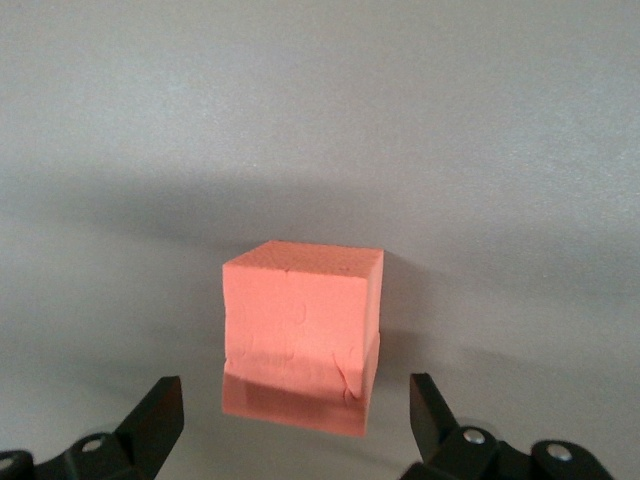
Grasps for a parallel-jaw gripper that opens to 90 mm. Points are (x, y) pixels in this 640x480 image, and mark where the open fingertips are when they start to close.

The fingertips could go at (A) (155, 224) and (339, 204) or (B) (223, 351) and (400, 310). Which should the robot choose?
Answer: B

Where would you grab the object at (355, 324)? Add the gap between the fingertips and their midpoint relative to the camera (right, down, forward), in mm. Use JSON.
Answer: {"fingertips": [[221, 322], [402, 331]], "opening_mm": 85, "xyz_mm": [-7, 39, 176]}

